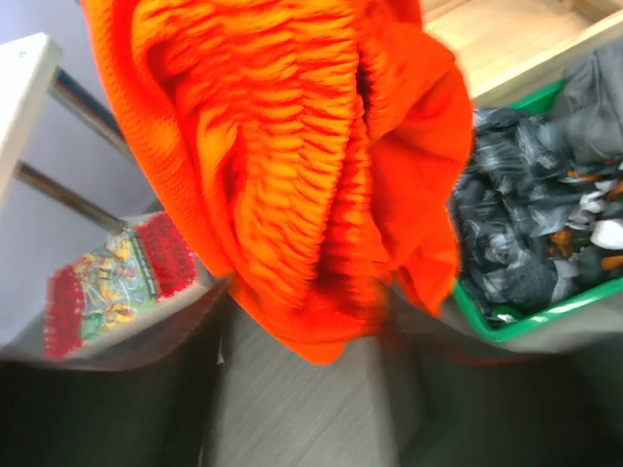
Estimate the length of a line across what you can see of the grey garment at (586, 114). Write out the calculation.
Actual size ≈ 12.0 cm
Opposite edges: (586, 55), (586, 162)
Apparent size = 162 - 55 = 107 px
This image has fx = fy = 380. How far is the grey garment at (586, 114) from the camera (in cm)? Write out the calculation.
Depth = focal length × actual size / apparent size = 380 × 12.0 / 107 = 42.6 cm
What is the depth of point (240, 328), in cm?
52.5
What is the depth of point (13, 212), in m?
0.591
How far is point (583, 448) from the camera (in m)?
0.040
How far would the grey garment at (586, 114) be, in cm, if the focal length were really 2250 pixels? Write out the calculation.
Depth = focal length × actual size / apparent size = 2250 × 12.0 / 107 = 252.3 cm
